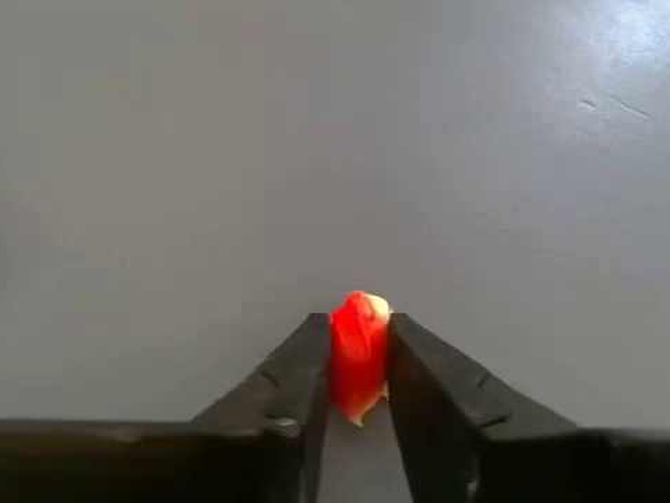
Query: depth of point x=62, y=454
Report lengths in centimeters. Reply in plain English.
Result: Estimated at 3.4 cm.
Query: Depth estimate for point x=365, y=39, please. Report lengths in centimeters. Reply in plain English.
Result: It's about 18.2 cm away.
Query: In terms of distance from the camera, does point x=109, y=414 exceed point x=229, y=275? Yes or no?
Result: No.
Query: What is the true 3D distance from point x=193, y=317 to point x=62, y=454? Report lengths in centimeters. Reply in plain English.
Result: About 8.1 cm, straight-line.
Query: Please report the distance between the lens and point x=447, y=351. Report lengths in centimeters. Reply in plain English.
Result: I'd say 8.3 cm.
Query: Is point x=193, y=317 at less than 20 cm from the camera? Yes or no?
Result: Yes.
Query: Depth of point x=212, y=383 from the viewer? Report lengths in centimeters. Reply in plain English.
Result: About 10.7 cm.
